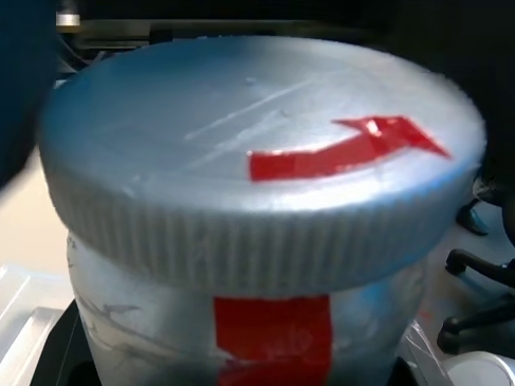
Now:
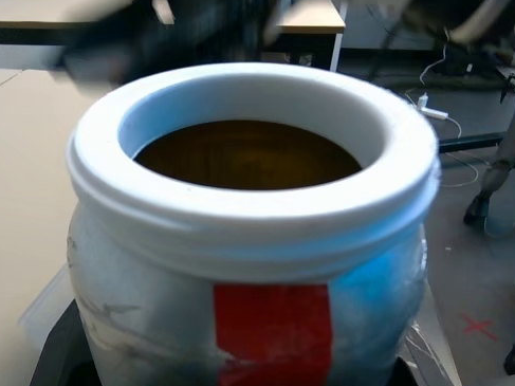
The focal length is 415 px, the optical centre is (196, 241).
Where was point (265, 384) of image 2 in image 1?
on the gripper
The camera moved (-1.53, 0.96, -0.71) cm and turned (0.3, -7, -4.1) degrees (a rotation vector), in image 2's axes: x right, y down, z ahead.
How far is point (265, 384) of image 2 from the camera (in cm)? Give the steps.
Same point in image 1: it moves with the camera, so can't triangulate
Estimated depth ≈ 6.1 cm
